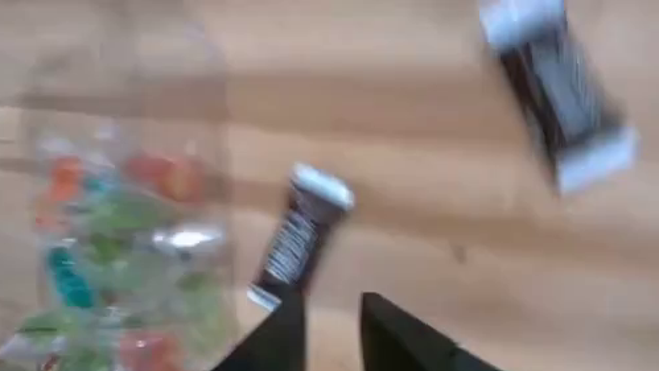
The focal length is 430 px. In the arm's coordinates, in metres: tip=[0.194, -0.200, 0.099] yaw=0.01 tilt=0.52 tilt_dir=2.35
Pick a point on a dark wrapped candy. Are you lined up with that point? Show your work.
Dark wrapped candy: at (300, 236)
Going straight down, the gripper lands at: (402, 277)
Gap right in the image ≈ -0.051 m
Gap up in the image ≈ 0.021 m
Image right, in the arm's axes = (cos(yaw), sin(yaw)) = (cos(0.01), sin(0.01)) = (1.000, 0.010)
Image up, in the arm's axes = (-sin(yaw), cos(yaw)) = (-0.010, 1.000)
Move = gap right * image right + gap up * image up = -0.051 * (1.000, 0.010) + 0.021 * (-0.010, 1.000) = (-0.051, 0.020) m
New position = tip + move = (0.194, -0.200) + (-0.051, 0.020) = (0.143, -0.180) m
Length of the move = sqrt((-0.051)^2 + 0.020^2) = 0.055 m
Lined up (within 0.02 m)? 0.055 >= 0.02, so no
